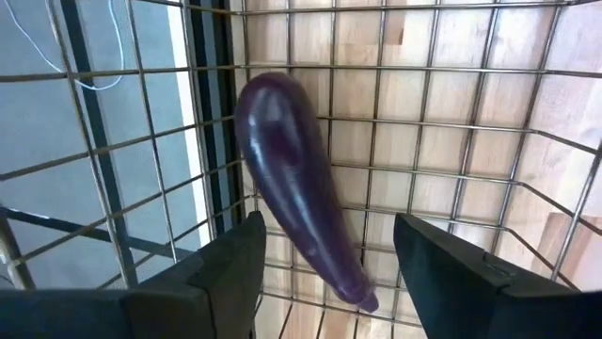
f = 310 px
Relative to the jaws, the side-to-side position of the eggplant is 1.3 centimetres to the left.
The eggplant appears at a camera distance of 15.8 centimetres.
